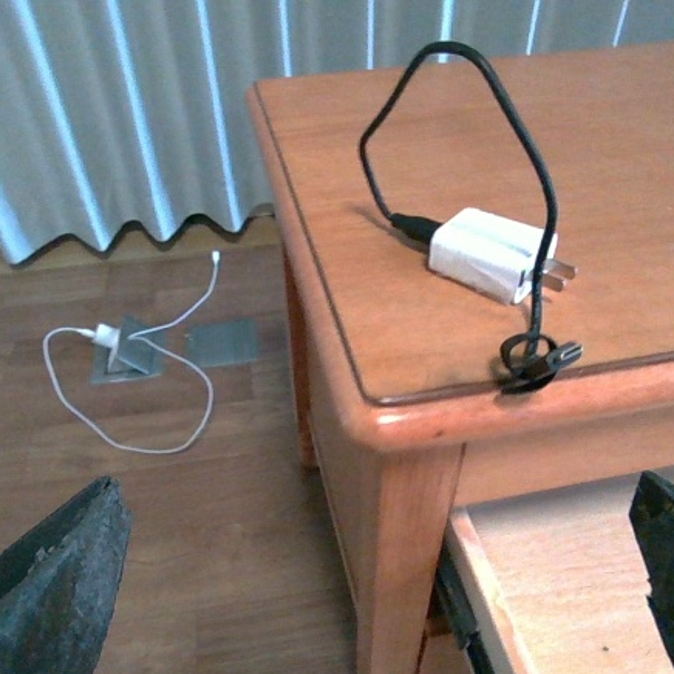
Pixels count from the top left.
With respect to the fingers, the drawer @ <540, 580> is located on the right.
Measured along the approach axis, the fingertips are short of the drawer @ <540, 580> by 20.2cm.
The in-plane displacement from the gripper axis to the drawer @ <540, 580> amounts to 13.9cm to the right and 24.2cm down.
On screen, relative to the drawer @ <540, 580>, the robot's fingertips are higher.
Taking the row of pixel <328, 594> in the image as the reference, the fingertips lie above it.
